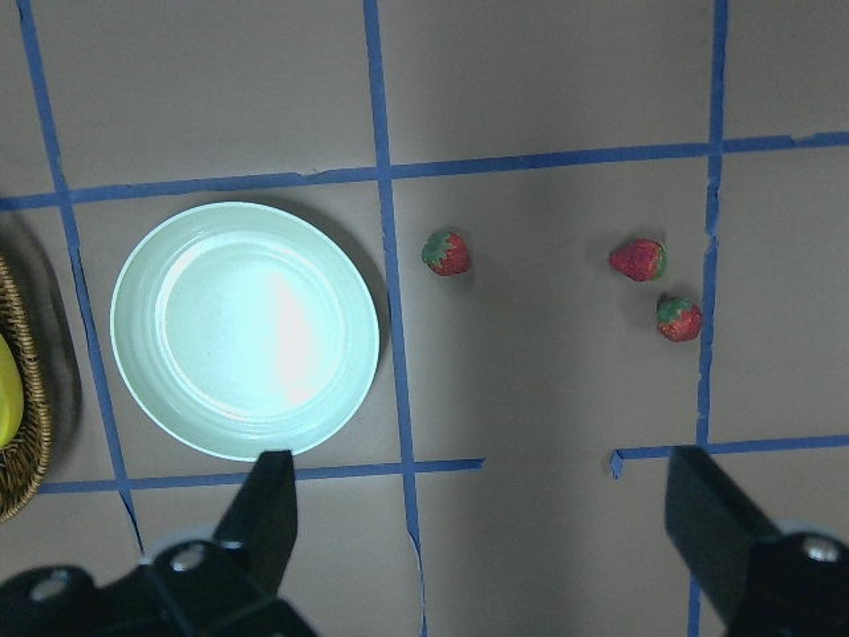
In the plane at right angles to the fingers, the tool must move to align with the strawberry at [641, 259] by 126 millimeters to the right and 20 millimeters up.
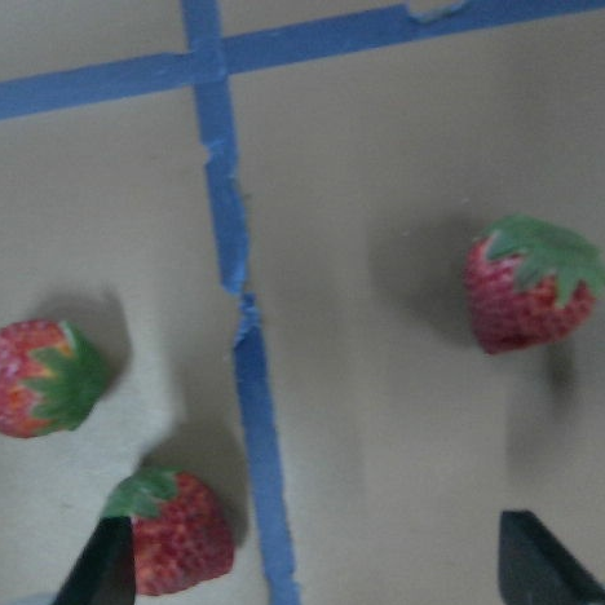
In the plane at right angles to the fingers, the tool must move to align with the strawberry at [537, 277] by 49 millimeters to the right and 68 millimeters up.
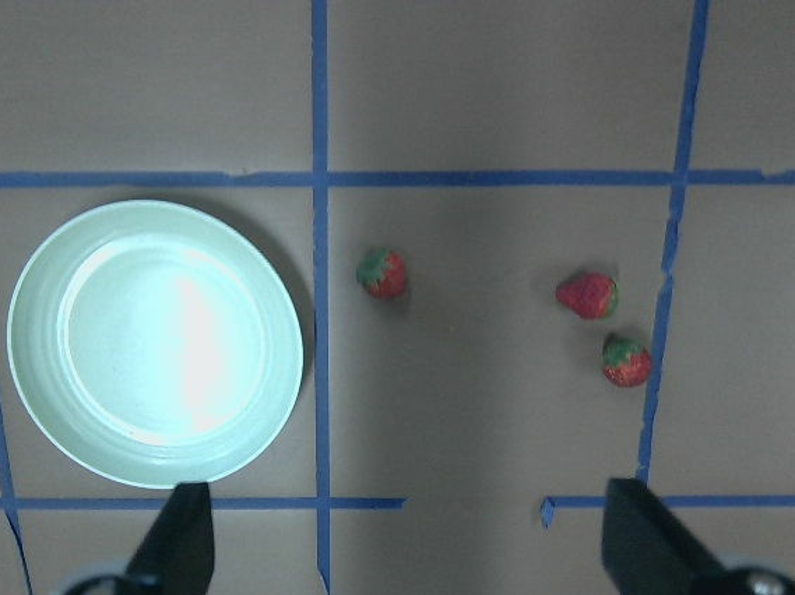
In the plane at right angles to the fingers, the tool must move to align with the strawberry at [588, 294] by 131 millimeters to the right and 8 millimeters up.
